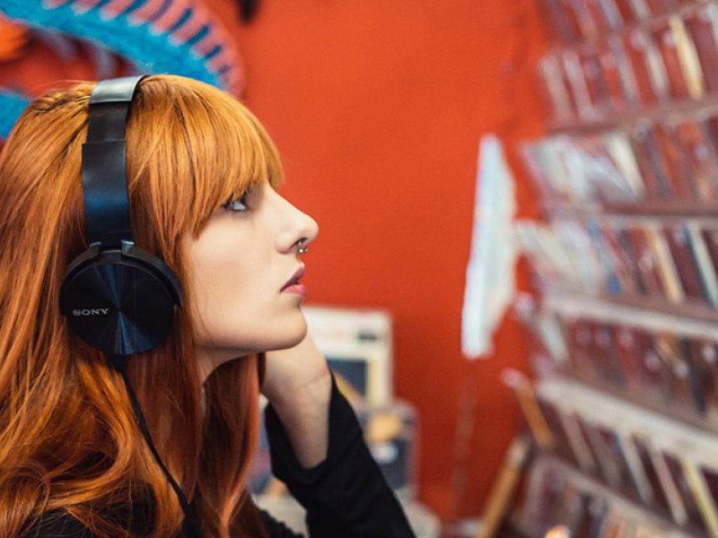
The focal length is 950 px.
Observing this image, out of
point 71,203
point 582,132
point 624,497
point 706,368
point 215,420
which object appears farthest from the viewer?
point 582,132

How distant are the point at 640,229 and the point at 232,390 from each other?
1.13m

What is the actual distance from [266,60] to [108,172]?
6.12 feet

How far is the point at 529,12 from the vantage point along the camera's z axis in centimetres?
285

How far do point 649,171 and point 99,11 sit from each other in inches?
60.2

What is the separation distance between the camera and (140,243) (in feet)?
3.26

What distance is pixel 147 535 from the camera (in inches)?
38.5

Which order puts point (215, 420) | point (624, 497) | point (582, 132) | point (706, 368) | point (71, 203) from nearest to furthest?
1. point (71, 203)
2. point (215, 420)
3. point (706, 368)
4. point (624, 497)
5. point (582, 132)

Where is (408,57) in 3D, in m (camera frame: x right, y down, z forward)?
(0.15, -0.62, 2.79)

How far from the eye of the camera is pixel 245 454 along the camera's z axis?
1241mm

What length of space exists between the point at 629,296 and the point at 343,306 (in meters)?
0.90

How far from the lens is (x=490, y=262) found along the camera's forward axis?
2893mm

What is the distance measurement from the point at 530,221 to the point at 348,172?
59cm

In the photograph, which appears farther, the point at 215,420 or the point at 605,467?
the point at 605,467

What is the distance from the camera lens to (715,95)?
6.18 feet

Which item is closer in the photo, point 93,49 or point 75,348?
point 75,348

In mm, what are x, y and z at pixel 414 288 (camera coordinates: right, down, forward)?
(165, 58, 2855)

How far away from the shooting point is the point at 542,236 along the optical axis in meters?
2.61

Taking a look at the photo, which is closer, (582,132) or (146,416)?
(146,416)

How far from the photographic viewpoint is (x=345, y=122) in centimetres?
278

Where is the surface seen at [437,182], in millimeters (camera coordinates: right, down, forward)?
(234, -259, 2840)

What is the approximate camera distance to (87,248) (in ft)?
3.22

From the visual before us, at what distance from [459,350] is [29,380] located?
79.5 inches
